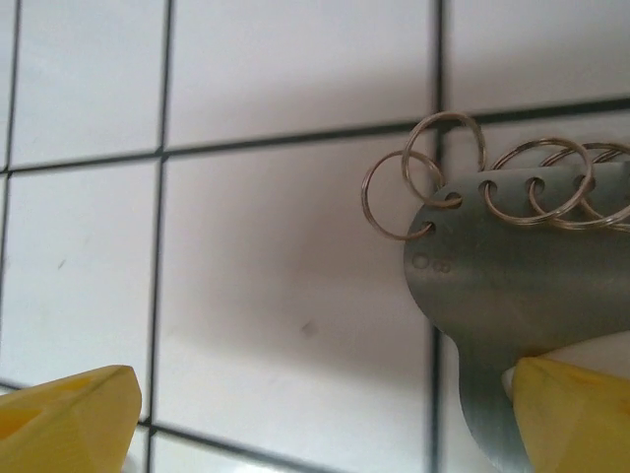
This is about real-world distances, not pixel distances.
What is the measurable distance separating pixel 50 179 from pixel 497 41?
7.18 inches

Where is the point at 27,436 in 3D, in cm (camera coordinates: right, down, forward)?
(-4.7, 3.2, 6.3)

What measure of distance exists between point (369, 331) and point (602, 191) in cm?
6.5

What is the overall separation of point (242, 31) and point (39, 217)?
12.4 cm

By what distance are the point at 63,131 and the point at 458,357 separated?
18.2 centimetres

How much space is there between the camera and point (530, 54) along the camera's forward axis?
0.096 m

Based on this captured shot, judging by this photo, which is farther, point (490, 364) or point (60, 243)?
point (60, 243)

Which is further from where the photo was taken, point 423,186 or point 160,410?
point 160,410

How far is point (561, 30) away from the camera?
0.094 metres

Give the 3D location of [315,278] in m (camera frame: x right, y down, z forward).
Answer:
(0.000, 0.011, 0.117)

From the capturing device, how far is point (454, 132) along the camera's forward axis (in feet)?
0.337

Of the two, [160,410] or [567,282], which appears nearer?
[567,282]

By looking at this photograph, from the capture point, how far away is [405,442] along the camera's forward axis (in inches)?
4.09

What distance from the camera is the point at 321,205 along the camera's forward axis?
0.386 ft

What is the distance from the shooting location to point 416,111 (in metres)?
0.107

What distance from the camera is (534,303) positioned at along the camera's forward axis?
0.299 feet

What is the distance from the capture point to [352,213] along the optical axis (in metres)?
0.113
